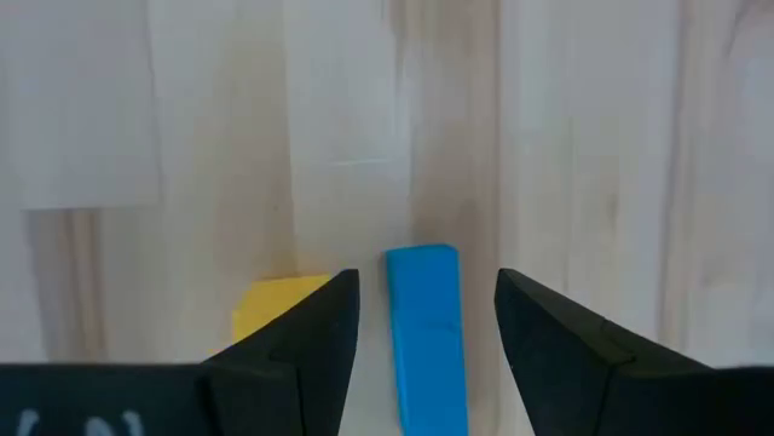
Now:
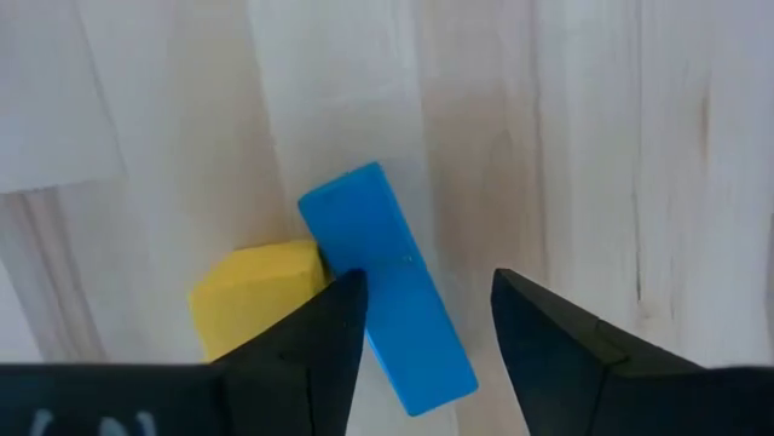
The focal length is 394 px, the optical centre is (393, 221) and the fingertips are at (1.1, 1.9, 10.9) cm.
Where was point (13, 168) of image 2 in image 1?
[65, 188]
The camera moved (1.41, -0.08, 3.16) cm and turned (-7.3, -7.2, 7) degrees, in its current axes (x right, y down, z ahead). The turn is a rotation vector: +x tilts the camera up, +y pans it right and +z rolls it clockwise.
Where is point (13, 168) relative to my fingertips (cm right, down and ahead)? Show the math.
In image 1: (65, 188)
Lens distortion: small
Without the rotation = (65, 188) rotated by (7.3, 7.2, -7) degrees = (134, 177)
Disparity in x = 134 - 13 = 121 px
Pixels from centre = 134 - 393 = -259 px
Depth = (focal length · move right - pixels from centre · move ahead) / disparity = (394 · 1.41 - (-259) · 3.16) / 121 = (555.54 - (-818.44)) / 121 = 1373.98 / 121 = 11.4 cm
Right of the camera = (x - centre x) · depth / focal length = (13 - 393) · 11.4 / 394 = -11.0 cm
Down from the camera = (y - centre y) · depth / focal length = (168 - 221) · 11.4 / 394 = -1.5 cm
From the fingertips = (right, down, depth) - fingertips = (-11.0, -1.5, 11.4) - (1.1, 1.9, 10.9) = (-12.1, -3.4, 0.5) cm
Between the fingers? no
